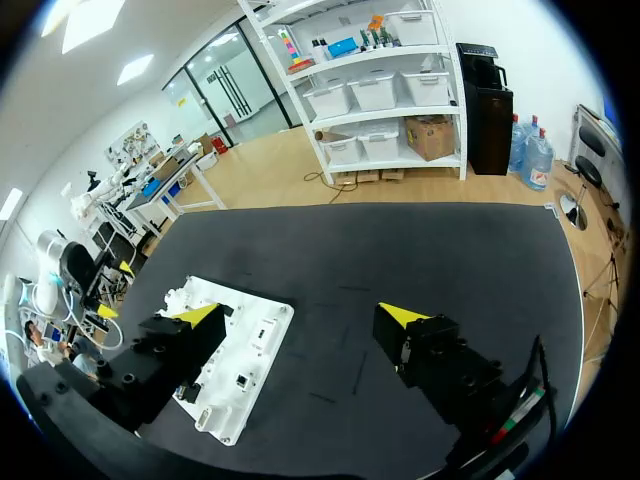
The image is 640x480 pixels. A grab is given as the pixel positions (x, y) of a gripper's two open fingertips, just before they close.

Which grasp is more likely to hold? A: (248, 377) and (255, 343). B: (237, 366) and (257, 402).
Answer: B

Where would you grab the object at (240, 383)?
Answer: [[242, 368], [252, 398]]

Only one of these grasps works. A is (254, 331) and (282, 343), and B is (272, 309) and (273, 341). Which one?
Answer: A

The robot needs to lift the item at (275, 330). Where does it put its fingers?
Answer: [[267, 312], [268, 366]]

